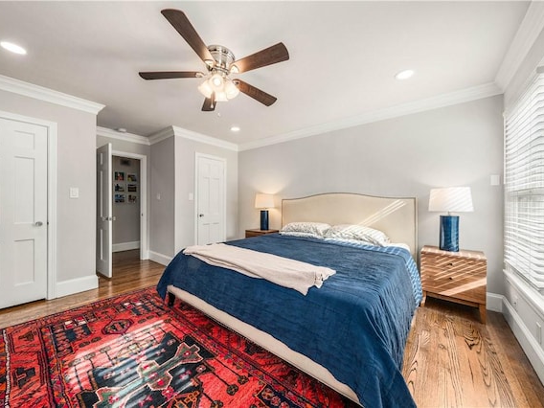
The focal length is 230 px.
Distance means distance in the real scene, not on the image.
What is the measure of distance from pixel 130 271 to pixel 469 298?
456 cm

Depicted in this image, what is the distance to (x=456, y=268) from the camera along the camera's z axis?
7.98ft

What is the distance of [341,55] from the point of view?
203 cm

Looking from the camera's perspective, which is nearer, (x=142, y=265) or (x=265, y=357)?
(x=265, y=357)

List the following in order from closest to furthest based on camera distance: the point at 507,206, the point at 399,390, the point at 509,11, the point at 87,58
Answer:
the point at 399,390
the point at 509,11
the point at 87,58
the point at 507,206

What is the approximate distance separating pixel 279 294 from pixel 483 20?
2391mm

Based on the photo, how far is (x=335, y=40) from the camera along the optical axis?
1.85m

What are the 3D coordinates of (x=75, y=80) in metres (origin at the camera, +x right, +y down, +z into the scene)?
(-2.12, -1.33, 2.42)

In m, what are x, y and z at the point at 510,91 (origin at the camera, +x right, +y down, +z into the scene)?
(2.31, -1.09, 2.30)

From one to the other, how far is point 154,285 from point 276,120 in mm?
3001

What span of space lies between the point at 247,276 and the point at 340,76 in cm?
213

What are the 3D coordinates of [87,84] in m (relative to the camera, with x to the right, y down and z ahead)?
(-2.05, -1.33, 2.50)

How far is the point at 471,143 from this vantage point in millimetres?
2713

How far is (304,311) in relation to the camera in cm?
137

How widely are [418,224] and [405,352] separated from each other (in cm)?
172

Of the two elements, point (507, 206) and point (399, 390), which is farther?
point (507, 206)

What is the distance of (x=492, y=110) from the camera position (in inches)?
103

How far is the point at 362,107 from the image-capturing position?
10.4 feet

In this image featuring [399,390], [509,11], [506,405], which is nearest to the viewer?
[399,390]

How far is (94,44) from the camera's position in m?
1.86

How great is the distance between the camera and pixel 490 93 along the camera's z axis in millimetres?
2599

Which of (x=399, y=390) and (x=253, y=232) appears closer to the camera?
(x=399, y=390)

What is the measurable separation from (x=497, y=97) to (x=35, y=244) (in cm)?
543
